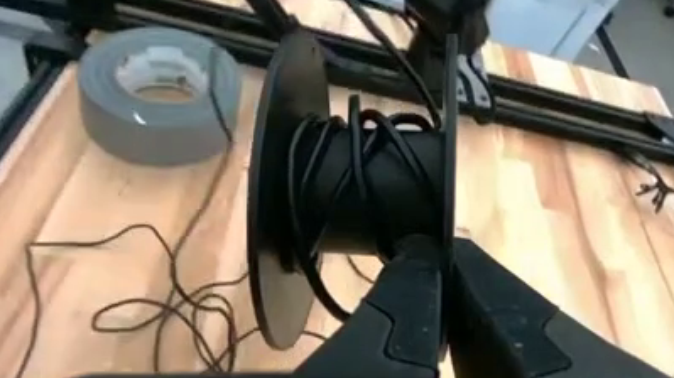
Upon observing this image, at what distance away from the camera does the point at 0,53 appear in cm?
160.4

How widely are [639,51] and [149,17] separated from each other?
273.4cm

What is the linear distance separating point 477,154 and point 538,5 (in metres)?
1.268

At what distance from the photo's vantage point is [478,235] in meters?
0.521

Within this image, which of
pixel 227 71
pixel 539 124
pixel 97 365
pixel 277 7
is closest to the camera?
pixel 97 365

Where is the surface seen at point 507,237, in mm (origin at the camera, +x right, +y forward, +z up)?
(169, 527, -47)

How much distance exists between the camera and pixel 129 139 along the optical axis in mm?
465

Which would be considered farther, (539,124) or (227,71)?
(539,124)

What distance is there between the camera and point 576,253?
1.746 feet

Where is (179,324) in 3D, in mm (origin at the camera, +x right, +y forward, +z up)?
(-110, 404, -96)

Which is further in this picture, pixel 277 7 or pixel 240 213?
pixel 277 7

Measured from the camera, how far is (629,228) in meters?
0.574

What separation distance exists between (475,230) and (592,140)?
0.806ft

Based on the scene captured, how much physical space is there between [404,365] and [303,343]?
36.8 centimetres

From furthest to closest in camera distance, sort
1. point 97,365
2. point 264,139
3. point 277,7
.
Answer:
point 277,7
point 97,365
point 264,139

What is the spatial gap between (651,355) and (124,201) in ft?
1.561

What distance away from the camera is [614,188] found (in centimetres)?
61.3

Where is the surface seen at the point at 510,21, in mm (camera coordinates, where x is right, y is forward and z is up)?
(579, 1741, 558)

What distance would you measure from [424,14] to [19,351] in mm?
444

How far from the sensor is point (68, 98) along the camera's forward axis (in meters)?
0.517

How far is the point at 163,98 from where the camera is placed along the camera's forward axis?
1.759 feet

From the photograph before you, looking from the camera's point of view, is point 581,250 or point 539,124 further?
point 539,124

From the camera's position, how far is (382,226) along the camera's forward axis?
119 mm
